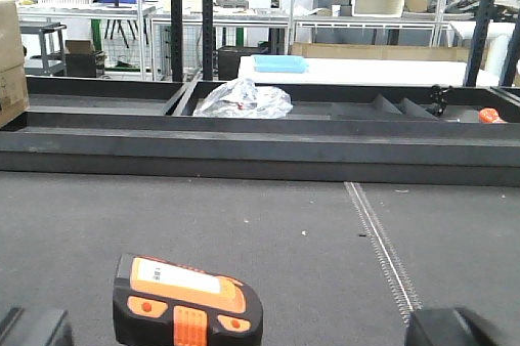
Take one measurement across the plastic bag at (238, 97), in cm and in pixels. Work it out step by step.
Physical span ~ 27.8 cm
Edges: (207, 97), (290, 99)
Span in the image = sqrt((290 - 207)**2 + (99 - 97)**2) = 83 px
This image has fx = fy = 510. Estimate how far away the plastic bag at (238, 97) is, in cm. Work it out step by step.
Depth = focal length * physical span / span in the image = 510 * 27.8 / 83 = 170.8 cm
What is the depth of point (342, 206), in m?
0.852
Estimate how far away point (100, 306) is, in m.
0.598
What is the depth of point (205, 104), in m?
1.623
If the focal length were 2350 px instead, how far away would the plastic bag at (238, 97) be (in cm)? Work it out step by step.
Depth = focal length * physical span / span in the image = 2350 * 27.8 / 83 = 787.1 cm
